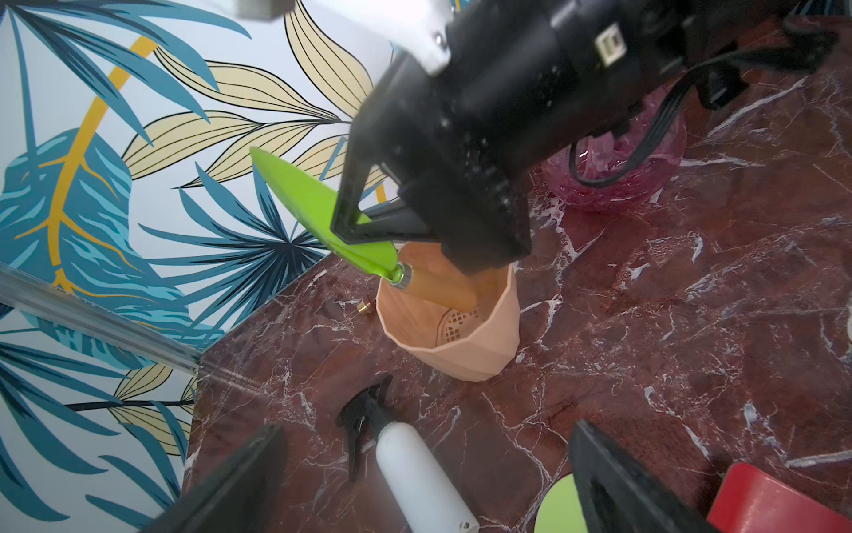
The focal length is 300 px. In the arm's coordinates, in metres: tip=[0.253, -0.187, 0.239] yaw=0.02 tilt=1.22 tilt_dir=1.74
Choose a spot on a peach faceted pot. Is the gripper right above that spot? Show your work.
Peach faceted pot: at (461, 350)
Where the gripper would land: (529, 505)
Error right in the image ≈ -0.018 m
Error up in the image ≈ 0.086 m
Image right, in the arm's axes = (cos(yaw), sin(yaw)) = (cos(0.02), sin(0.02)) = (1.000, 0.020)
Image up, in the arm's axes = (-sin(yaw), cos(yaw)) = (-0.020, 1.000)
Move = error right × image right + error up × image up = -0.018 × (1.000, 0.020) + 0.086 × (-0.020, 1.000) = (-0.020, 0.086) m
Target = tip + move = (0.253, -0.187) + (-0.020, 0.086) = (0.233, -0.101) m
Distance to move = √((-0.020)² + 0.086²) = 0.088 m
Lined up (within 0.02 m)? 0.088 ≥ 0.02, so no
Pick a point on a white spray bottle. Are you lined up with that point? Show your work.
White spray bottle: at (414, 467)
Where the gripper would land: (529, 505)
Error right in the image ≈ -0.092 m
Error up in the image ≈ 0.027 m
Image right, in the arm's axes = (cos(yaw), sin(yaw)) = (cos(0.02), sin(0.02)) = (1.000, 0.020)
Image up, in the arm's axes = (-sin(yaw), cos(yaw)) = (-0.020, 1.000)
Move = error right × image right + error up × image up = -0.092 × (1.000, 0.020) + 0.027 × (-0.020, 1.000) = (-0.093, 0.025) m
Target = tip + move = (0.253, -0.187) + (-0.093, 0.025) = (0.160, -0.162) m
Distance to move = √((-0.093)² + 0.025²) = 0.096 m
Lined up (within 0.02 m)? 0.096 ≥ 0.02, so no
